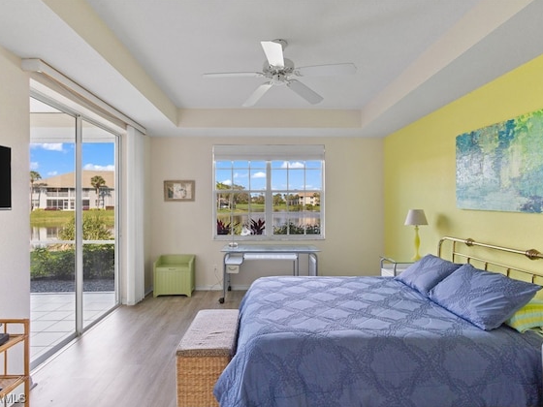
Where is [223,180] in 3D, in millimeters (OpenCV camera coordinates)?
(-803, -382, 5085)

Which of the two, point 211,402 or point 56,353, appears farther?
point 56,353

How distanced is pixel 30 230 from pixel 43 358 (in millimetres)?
1176

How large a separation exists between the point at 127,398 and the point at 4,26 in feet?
8.45

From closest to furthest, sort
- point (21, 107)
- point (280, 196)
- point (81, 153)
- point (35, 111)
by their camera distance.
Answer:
point (21, 107) → point (35, 111) → point (81, 153) → point (280, 196)

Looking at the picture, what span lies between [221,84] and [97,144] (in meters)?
1.82

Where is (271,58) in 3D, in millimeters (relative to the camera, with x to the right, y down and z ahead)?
(3, -1062, 2230)

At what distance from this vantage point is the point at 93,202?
12.0ft

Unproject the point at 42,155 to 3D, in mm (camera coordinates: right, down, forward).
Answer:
(-2190, -459, 2894)

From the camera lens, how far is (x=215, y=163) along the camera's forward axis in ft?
16.5

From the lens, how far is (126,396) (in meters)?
2.22

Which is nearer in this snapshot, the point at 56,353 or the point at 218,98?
the point at 56,353

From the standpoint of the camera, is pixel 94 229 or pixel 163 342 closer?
pixel 163 342

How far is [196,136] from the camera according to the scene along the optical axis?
4.89 meters

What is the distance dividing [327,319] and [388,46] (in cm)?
230

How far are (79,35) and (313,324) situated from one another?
2.41 meters

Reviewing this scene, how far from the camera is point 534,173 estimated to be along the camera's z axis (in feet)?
7.44

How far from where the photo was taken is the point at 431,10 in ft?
6.96

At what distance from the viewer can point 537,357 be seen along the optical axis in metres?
1.75

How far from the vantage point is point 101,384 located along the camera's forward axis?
7.76 feet

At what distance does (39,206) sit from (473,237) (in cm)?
414

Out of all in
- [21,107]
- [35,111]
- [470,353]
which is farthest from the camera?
[35,111]

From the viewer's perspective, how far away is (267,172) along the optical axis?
509 centimetres
